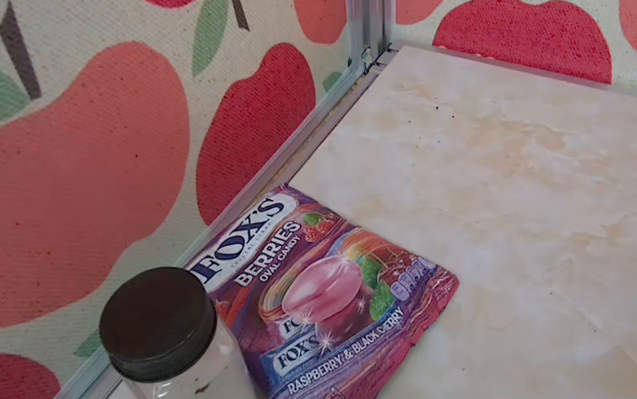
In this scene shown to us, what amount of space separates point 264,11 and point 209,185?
5.59 inches

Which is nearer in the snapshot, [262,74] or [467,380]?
[467,380]

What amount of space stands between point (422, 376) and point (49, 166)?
24.1cm

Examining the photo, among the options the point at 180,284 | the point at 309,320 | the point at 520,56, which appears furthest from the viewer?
the point at 520,56

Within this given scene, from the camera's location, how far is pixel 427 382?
280 mm

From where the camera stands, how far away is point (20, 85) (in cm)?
28.2

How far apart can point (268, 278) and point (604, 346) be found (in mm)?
198

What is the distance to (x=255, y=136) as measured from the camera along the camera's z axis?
46.7cm

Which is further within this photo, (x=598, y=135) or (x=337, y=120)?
(x=337, y=120)

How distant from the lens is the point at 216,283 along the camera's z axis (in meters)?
0.31

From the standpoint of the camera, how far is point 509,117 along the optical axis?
43.3 cm

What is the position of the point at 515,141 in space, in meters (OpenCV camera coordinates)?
(0.164, -0.044, 0.411)

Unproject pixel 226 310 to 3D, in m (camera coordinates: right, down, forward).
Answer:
(-0.050, 0.059, 0.290)

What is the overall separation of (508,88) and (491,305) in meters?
0.23

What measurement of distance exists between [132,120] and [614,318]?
12.77 inches

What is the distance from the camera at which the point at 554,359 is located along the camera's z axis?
28.0 cm

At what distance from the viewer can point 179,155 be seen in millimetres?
392

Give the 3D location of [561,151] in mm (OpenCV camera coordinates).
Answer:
(195, -36, 396)

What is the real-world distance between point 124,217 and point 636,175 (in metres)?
0.37

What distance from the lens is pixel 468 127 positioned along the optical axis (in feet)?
1.41

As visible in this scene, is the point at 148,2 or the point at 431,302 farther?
the point at 148,2

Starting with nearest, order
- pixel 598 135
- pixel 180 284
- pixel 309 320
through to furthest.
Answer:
pixel 180 284, pixel 309 320, pixel 598 135

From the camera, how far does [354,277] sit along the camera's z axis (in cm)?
29.9
